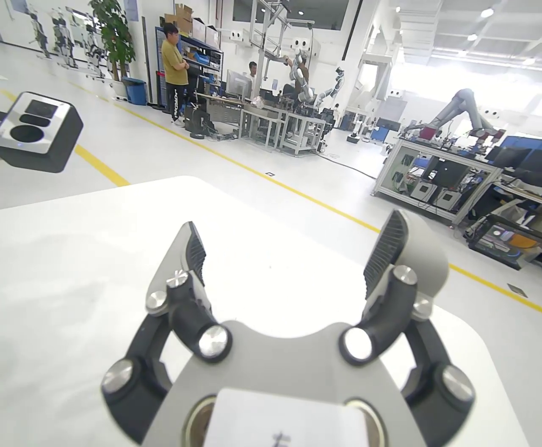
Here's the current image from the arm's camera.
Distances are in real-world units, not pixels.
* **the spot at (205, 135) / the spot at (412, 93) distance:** 5.98 metres
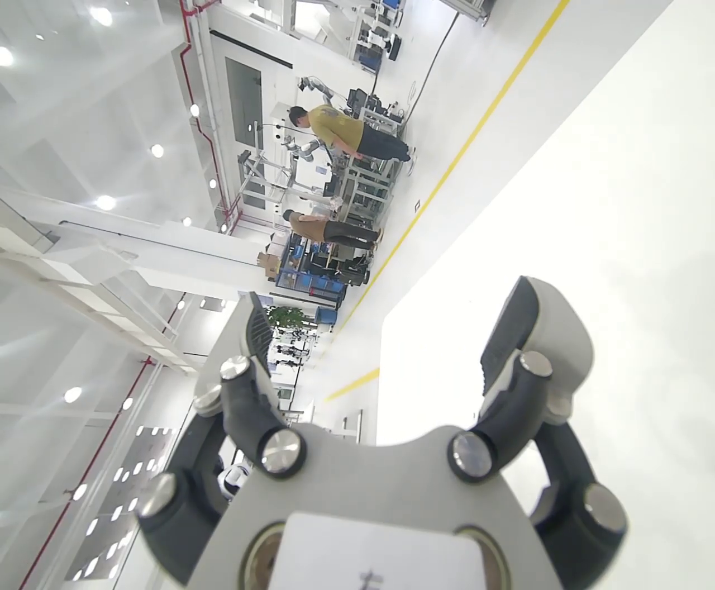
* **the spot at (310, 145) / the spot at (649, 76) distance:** 3.96 metres
